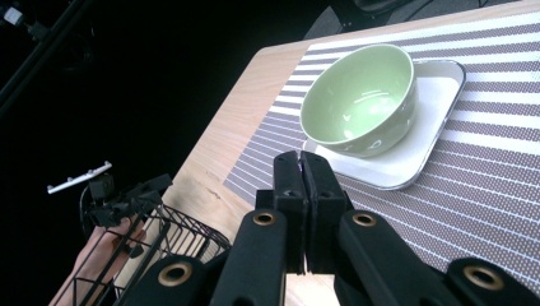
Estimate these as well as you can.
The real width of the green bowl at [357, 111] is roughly 11.7 centimeters.
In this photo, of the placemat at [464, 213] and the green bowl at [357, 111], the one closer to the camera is the placemat.
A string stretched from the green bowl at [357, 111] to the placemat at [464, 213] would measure 15.5 centimeters.
